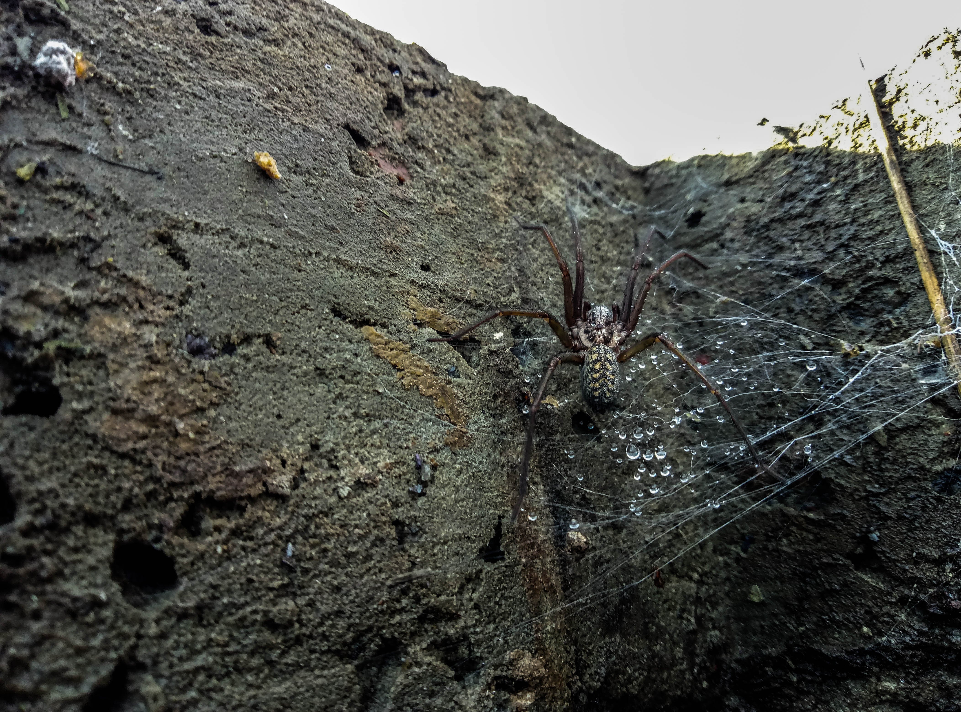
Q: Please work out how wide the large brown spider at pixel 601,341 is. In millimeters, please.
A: 44 millimeters
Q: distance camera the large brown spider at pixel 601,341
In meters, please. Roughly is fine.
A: 0.08 meters
